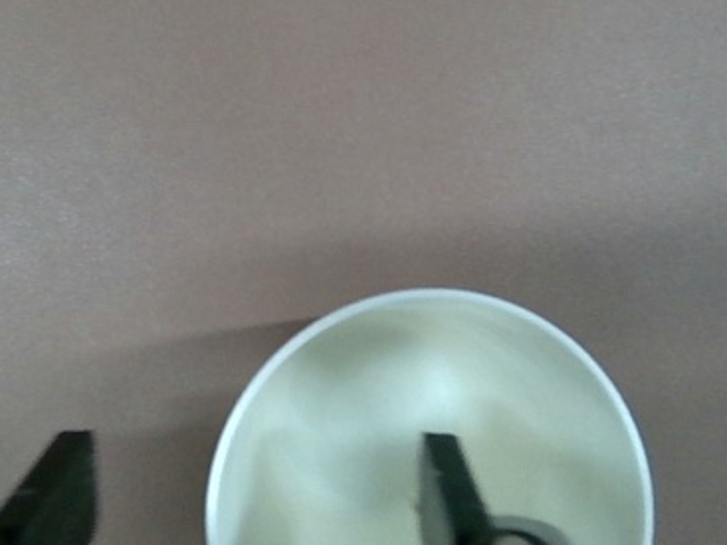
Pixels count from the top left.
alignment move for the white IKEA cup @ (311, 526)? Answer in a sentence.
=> Centering the claw on the white IKEA cup means moving it 1 centimetre right and 2 centimetres down.
